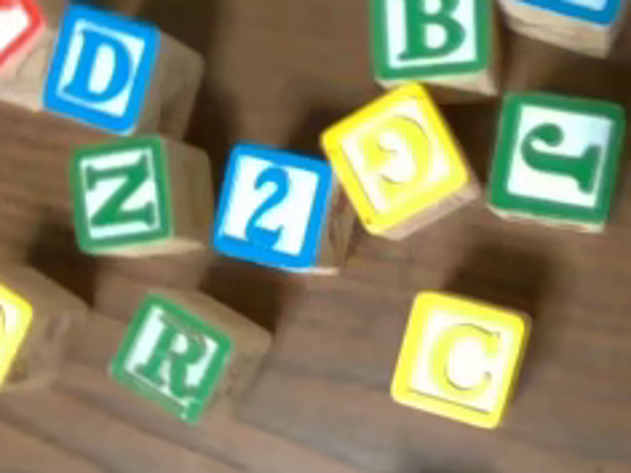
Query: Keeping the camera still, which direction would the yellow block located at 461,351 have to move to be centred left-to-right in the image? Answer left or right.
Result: left
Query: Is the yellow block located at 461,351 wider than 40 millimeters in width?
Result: no
